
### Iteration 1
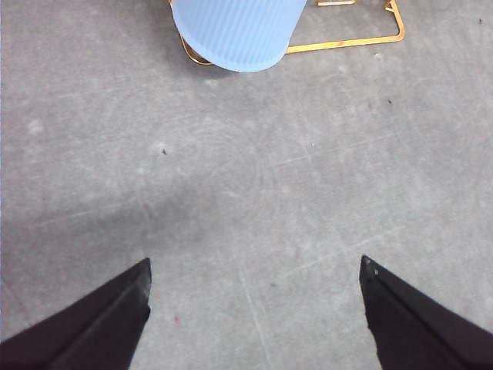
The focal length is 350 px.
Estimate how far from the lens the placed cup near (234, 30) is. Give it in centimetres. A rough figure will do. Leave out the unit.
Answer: 21
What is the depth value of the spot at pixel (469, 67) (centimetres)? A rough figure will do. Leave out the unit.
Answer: 39

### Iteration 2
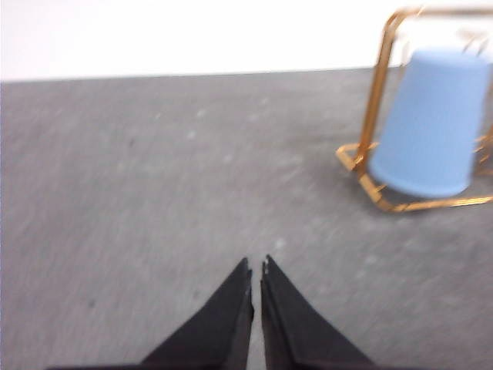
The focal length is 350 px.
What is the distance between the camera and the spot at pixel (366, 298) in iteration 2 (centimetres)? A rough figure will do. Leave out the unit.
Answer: 26
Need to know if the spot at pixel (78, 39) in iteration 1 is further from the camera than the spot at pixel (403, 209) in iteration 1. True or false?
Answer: false
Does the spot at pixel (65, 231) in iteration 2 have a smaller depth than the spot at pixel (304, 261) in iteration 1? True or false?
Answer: false
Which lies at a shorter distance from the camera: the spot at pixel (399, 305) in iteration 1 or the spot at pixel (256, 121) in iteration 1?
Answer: spot at pixel (399, 305) in iteration 1
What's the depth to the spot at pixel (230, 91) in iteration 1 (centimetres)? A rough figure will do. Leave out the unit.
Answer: 28
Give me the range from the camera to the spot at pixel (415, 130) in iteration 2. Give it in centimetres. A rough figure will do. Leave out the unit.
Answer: 28
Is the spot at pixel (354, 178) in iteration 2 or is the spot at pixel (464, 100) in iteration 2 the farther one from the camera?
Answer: spot at pixel (354, 178) in iteration 2
